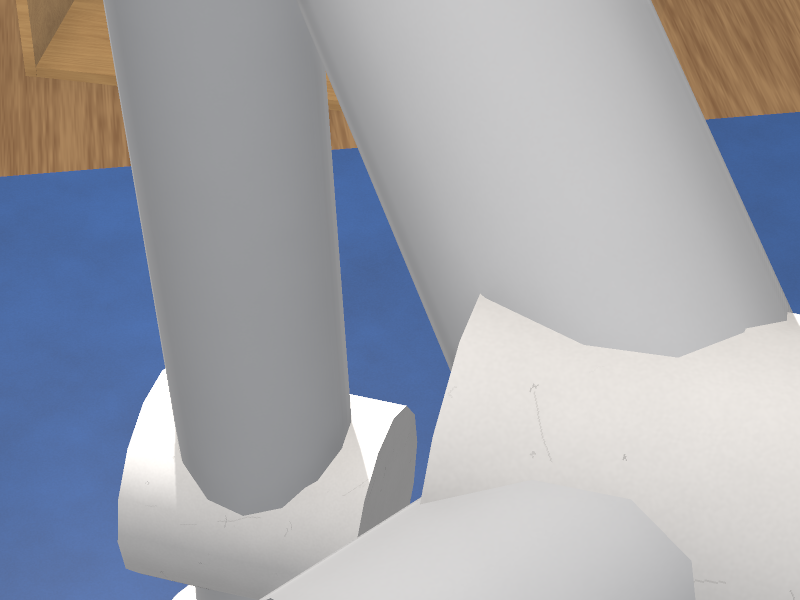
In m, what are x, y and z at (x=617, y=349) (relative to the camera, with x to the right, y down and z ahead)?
(0.032, 0.007, 0.310)

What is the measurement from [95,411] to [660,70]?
21.75 inches

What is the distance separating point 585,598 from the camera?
0.952 feet

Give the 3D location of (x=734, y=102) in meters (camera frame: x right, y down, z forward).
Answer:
(0.376, -0.222, 2.374)

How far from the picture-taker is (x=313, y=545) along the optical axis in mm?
626

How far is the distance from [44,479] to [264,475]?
0.227m

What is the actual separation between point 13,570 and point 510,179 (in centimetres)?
50.8

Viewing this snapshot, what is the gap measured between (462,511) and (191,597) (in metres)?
0.441

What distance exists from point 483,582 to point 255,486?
337 mm

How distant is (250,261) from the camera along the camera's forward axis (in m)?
0.552

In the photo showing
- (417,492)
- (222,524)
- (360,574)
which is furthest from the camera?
(417,492)

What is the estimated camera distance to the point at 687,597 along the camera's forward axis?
29.6 cm

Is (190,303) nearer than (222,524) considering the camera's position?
Yes

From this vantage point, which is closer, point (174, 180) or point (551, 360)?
point (551, 360)

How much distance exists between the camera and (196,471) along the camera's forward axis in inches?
24.73

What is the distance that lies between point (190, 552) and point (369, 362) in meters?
0.244

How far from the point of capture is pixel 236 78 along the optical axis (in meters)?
0.507

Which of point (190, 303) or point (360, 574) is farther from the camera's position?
point (190, 303)

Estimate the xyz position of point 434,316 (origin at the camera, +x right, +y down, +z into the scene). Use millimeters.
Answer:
(5, 3, 336)

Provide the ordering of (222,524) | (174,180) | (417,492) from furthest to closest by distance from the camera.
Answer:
(417,492), (222,524), (174,180)

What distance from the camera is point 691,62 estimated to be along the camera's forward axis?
7.992 ft

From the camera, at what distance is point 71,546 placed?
31.24 inches

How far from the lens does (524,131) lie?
1.042 feet
